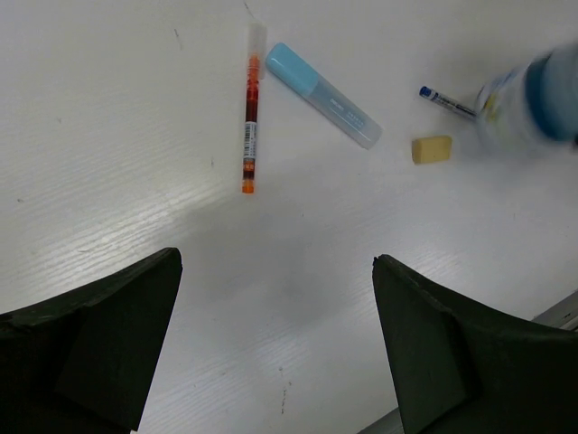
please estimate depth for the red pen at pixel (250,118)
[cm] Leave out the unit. 29
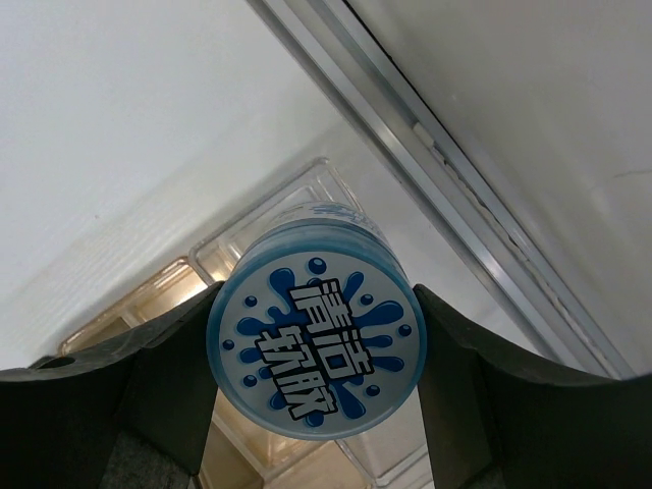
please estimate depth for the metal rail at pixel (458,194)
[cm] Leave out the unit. 31
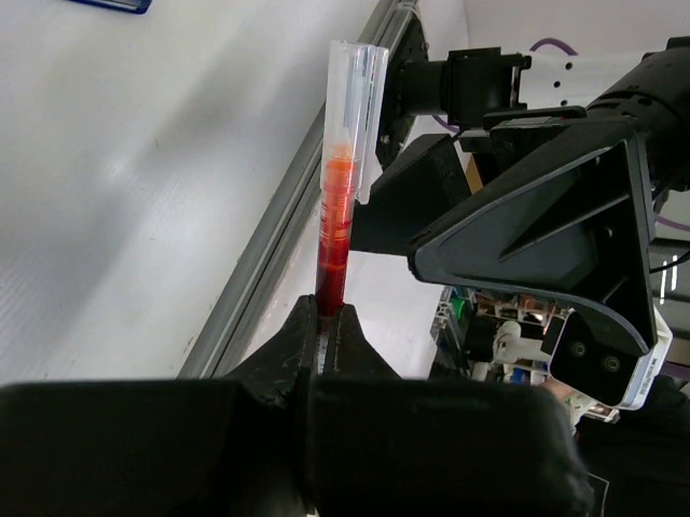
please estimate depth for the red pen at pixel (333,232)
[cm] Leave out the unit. 13
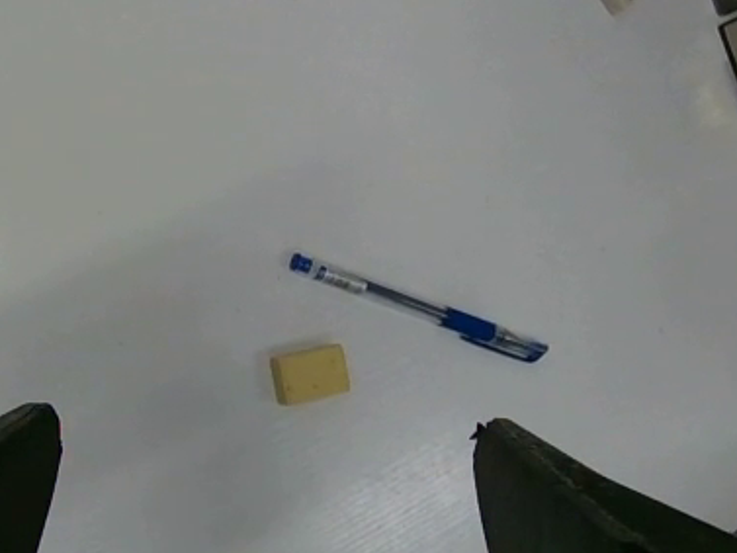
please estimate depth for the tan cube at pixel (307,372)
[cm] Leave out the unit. 34
